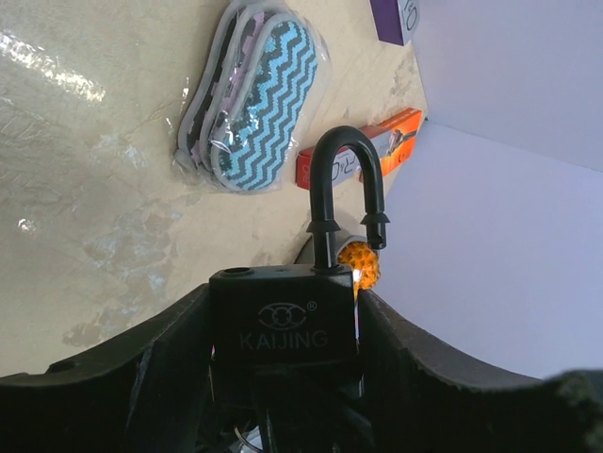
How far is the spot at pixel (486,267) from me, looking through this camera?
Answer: 771 millimeters
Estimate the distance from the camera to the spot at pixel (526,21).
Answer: 449 millimeters
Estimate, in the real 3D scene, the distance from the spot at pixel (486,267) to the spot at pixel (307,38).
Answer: 645 millimeters
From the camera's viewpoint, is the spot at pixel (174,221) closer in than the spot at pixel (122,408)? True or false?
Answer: false
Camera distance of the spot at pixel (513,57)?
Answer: 522 millimeters
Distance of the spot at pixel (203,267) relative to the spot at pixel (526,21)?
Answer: 491 millimeters
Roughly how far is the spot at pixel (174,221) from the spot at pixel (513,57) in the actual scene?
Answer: 515 millimeters
